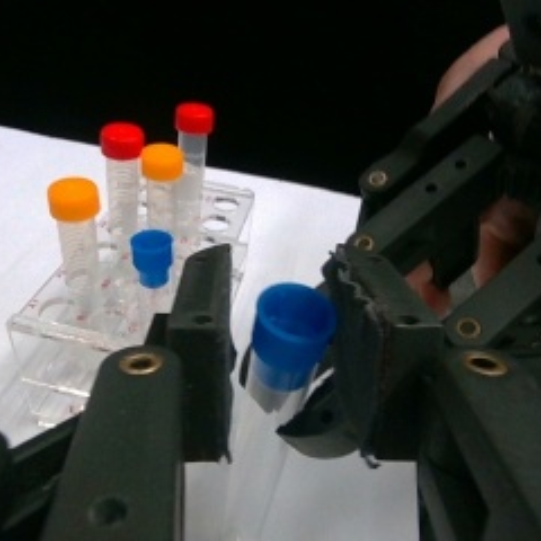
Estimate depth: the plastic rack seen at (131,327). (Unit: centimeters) 21.7
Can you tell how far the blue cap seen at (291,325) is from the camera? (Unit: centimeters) 10.6
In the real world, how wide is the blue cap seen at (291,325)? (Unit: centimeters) 1.6
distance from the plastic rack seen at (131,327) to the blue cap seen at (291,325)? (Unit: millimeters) 126
